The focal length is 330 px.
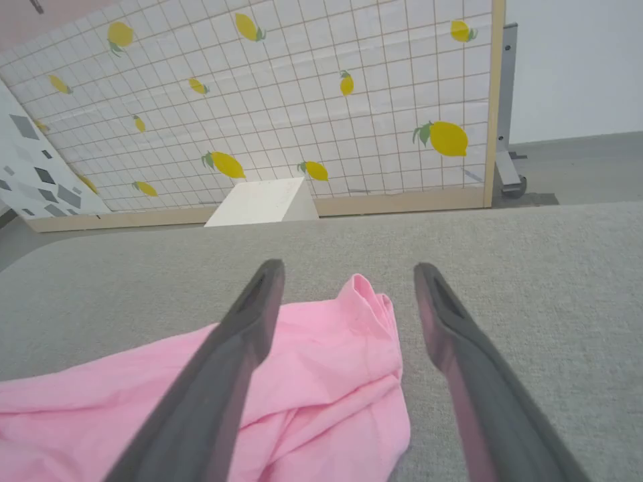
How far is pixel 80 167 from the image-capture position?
1109mm

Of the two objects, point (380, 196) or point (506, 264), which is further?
point (380, 196)

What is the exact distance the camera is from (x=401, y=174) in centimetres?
81.0

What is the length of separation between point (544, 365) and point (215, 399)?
18.9 cm

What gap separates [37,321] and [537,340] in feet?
1.521

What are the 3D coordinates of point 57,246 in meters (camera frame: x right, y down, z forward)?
(-0.401, 0.009, 0.513)

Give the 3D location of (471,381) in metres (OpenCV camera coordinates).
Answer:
(0.032, 0.030, 0.069)

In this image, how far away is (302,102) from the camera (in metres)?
0.755

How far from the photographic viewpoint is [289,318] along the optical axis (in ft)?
0.756

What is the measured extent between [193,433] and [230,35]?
807mm

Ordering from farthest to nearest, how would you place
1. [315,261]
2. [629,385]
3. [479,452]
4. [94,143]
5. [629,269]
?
[94,143]
[315,261]
[629,269]
[629,385]
[479,452]

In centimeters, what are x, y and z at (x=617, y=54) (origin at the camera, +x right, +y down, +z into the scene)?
(63.3, -40.0, 65.2)

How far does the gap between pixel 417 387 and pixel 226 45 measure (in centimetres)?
77.4

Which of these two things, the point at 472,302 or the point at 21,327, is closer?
the point at 472,302

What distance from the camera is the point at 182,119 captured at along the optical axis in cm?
87.4

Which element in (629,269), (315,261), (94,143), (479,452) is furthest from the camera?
(94,143)

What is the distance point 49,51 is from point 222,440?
3.722ft

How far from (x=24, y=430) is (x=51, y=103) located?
1067 mm

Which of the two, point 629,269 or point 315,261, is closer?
point 629,269

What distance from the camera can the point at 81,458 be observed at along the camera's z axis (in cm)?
18.6

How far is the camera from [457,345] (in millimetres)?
76

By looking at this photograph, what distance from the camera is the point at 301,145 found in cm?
83.5

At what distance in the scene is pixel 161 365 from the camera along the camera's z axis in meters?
0.222
